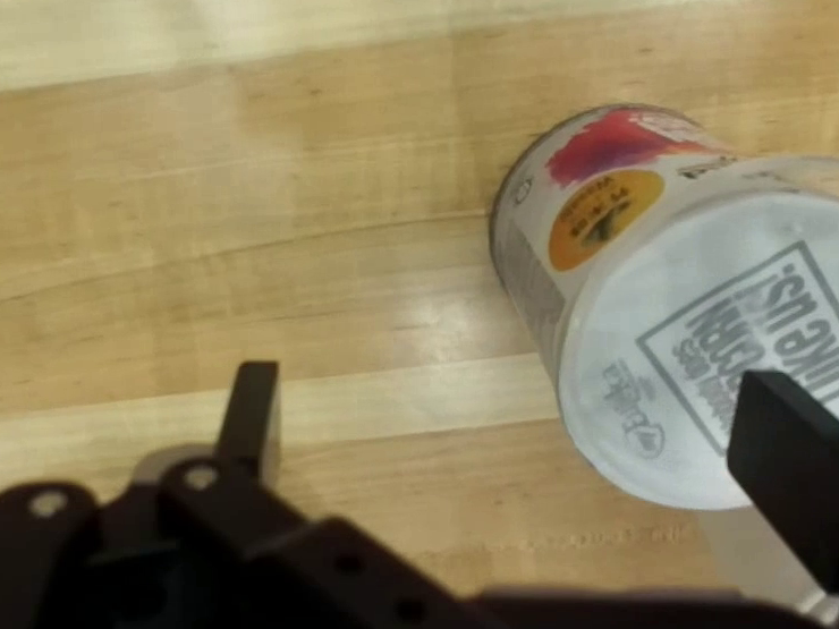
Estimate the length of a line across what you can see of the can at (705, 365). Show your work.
Actual span ≈ 7.7 cm
Edge pixels: (666, 503), (764, 159)
Apparent span = √((764 - 666)² + (503 - 159)²) = 358 px
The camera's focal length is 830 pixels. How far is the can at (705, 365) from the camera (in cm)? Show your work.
Distance = focal length × actual span / apparent span = 830 × 7.7 / 358 = 17.9 cm
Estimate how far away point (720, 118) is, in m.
0.245
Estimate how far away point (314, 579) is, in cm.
8.6
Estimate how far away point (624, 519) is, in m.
0.310
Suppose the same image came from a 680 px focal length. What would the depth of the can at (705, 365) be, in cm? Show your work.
Distance = focal length × actual span / apparent span = 680 × 7.7 / 358 = 14.6 cm
